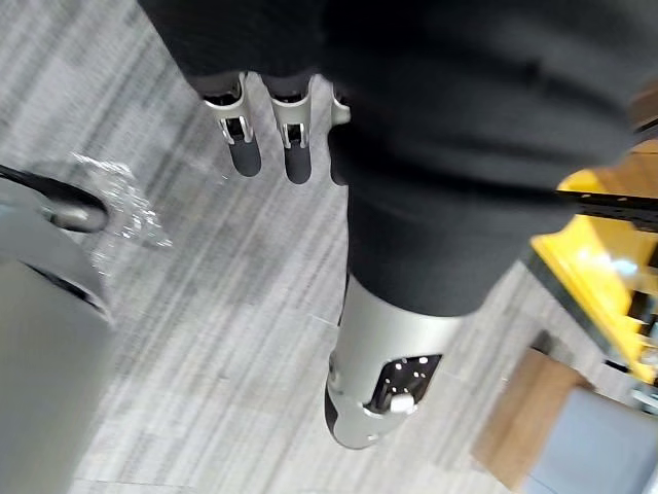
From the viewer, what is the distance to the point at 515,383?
115.3 centimetres

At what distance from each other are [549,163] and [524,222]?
0.016 m

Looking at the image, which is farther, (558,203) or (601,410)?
(601,410)

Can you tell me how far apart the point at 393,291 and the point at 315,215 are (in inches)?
21.90

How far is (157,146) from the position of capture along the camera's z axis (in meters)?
0.534

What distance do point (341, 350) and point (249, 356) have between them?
0.561m

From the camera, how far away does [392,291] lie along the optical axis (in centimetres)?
12.1

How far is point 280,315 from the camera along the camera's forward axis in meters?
0.674

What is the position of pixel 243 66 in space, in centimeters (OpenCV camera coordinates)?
(-3.2, -6.4, 10.6)

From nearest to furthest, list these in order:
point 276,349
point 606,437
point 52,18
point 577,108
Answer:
point 577,108 < point 52,18 < point 276,349 < point 606,437

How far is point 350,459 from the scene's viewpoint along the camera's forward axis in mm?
818

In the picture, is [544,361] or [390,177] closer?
[390,177]

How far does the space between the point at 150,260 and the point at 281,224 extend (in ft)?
0.804

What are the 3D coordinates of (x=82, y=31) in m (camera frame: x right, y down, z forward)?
(-0.385, -0.337, 0.468)

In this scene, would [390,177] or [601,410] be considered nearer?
[390,177]

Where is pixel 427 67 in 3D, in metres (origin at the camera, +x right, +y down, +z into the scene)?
(0.019, -0.040, 0.066)

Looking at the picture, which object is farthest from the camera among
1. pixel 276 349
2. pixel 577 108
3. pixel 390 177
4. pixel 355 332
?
pixel 276 349

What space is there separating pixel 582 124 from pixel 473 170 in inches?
0.81

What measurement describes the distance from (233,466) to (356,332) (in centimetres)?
72.7

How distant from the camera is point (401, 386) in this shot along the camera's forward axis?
0.153m

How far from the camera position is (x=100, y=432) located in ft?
1.849

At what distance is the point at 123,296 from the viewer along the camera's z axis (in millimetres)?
556

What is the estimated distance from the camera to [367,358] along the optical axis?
0.149m
